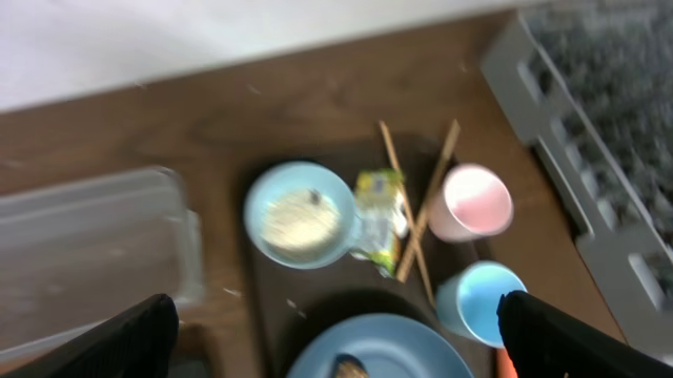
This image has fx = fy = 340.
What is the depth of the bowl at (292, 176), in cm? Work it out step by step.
Physical size ≈ 12.4 cm
Opposite edges: (244, 215), (355, 215)
Apparent size = 355 - 244 = 111 px
Distance = focal length * physical size / apparent size = 340 * 12.4 / 111 = 38.0 cm
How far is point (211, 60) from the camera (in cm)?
48.1
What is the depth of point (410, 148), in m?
0.481
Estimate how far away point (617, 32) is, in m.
0.561
